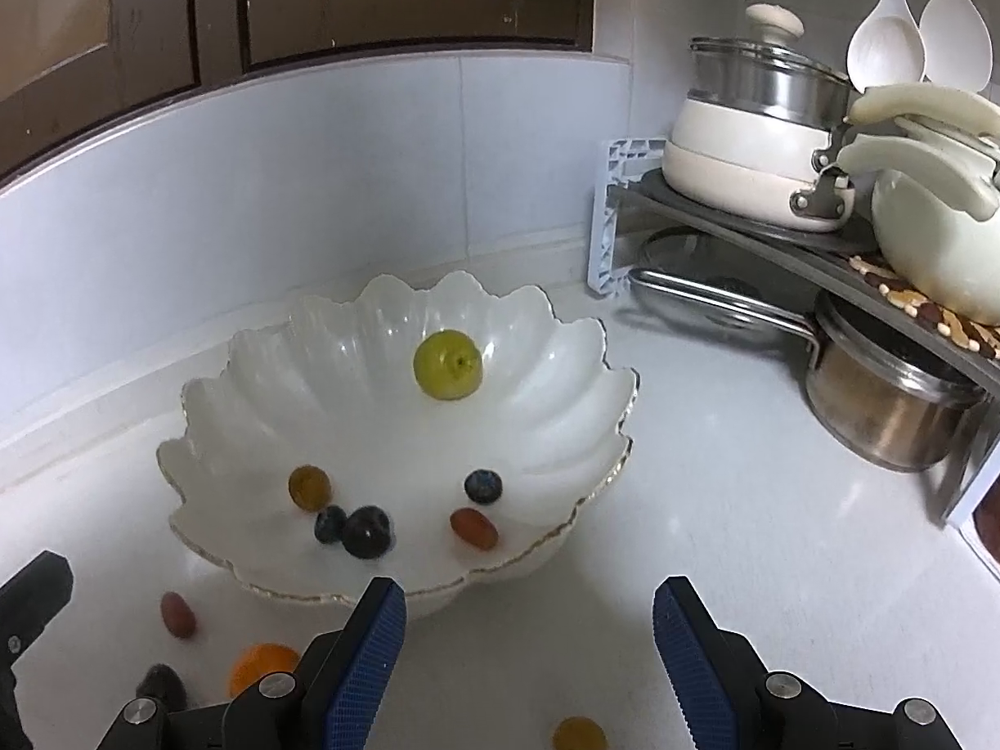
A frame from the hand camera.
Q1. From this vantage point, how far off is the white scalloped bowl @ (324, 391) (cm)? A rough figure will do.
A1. 35 centimeters, roughly.

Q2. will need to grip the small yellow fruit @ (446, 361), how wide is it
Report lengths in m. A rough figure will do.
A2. Close to 0.05 meters.

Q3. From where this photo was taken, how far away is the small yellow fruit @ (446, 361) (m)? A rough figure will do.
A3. Depth: 0.34 meters.

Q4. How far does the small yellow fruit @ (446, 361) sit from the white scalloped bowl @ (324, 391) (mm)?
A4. Roughly 100 millimeters.

